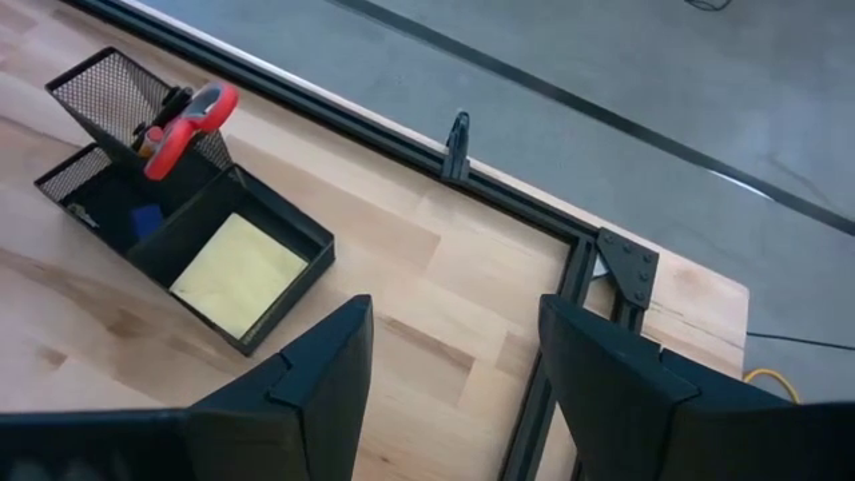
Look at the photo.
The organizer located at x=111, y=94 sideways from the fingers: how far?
left by 26.0 cm

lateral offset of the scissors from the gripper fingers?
left by 15.1 cm

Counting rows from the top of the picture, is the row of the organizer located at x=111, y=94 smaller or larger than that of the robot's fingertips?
smaller

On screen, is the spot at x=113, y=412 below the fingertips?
yes

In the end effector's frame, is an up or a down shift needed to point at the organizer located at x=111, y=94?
up

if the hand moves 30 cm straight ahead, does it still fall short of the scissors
no

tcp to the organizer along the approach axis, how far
26.2 cm

